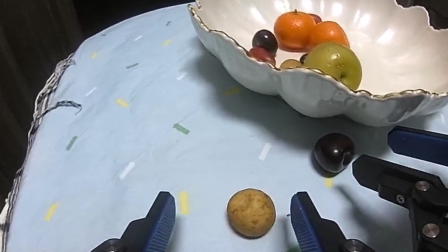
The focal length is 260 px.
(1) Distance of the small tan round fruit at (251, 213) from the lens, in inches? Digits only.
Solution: 5
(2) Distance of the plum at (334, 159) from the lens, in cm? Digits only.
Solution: 15
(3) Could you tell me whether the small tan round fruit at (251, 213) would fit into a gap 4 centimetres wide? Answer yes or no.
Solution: yes
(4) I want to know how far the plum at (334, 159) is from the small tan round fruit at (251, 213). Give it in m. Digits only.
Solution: 0.07
